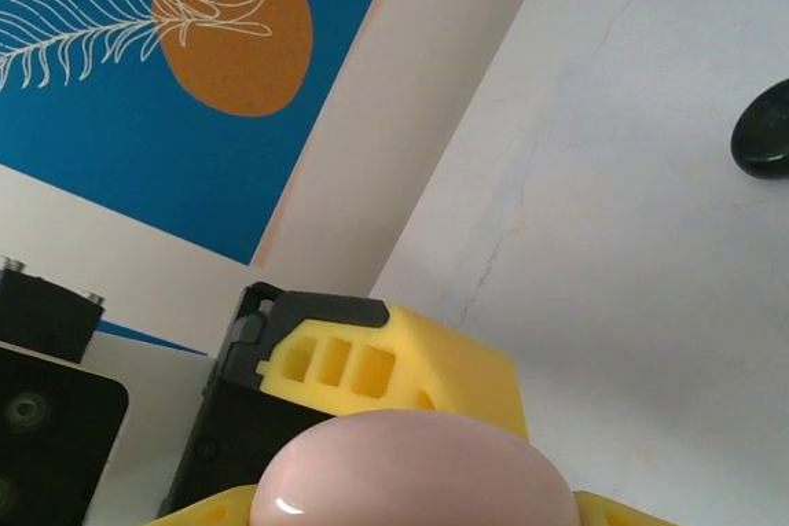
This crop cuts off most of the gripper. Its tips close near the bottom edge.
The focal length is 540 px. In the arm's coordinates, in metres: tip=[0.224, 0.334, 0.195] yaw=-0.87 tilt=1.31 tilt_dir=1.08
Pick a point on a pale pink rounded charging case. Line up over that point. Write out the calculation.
Pale pink rounded charging case: at (404, 523)
Spot straight below the gripper: right of the picture
Error right in the picture ≈ 0.023 m (as if seen from straight overhead; perspective puts the point's pixel left of the landing spot)
Error up in the picture ≈ -0.010 m
Picture right, in the arm's axes = (cos(yaw), sin(yaw)) = (cos(-0.87), sin(-0.87)) = (0.645, -0.764)
Picture up, in the arm's axes = (-sin(yaw), cos(yaw)) = (0.764, 0.645)
Move = error right * picture right + error up * picture up = 0.023 * (0.645, -0.764) + (-0.010) * (0.764, 0.645) = (0.007, -0.024) m
Target = tip + move = (0.224, 0.334) + (0.007, -0.024) = (0.231, 0.310) m
Length of the move = sqrt(0.007^2 + (-0.024)^2) = 0.025 m
Already lined up (within 0.02 m)? 0.025 >= 0.02, so no
